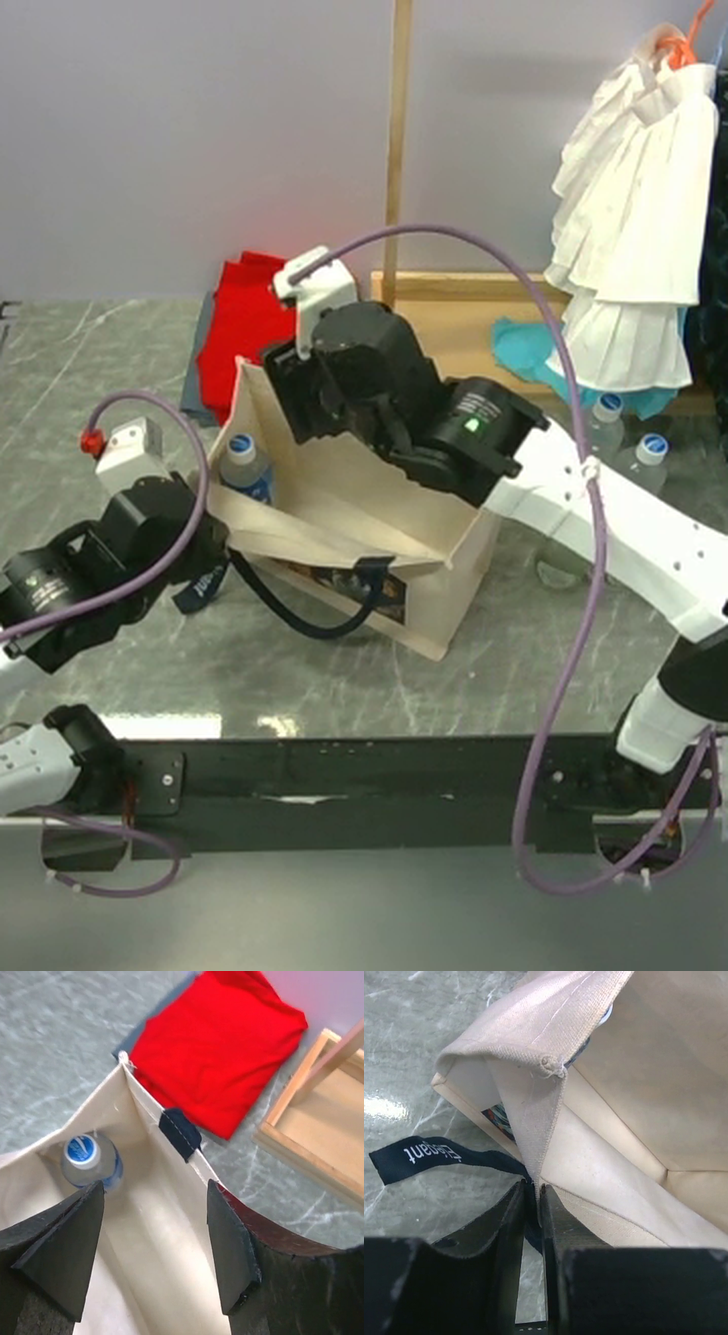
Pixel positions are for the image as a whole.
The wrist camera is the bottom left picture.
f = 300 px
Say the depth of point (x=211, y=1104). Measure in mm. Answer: Close to 479 mm.
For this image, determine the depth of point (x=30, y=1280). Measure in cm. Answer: 6.9 cm or so.
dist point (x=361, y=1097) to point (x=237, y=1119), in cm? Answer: About 25.5 cm, straight-line.
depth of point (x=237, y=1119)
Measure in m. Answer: 0.483 m, roughly.
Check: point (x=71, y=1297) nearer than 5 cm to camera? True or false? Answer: False
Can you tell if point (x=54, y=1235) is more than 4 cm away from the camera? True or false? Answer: True
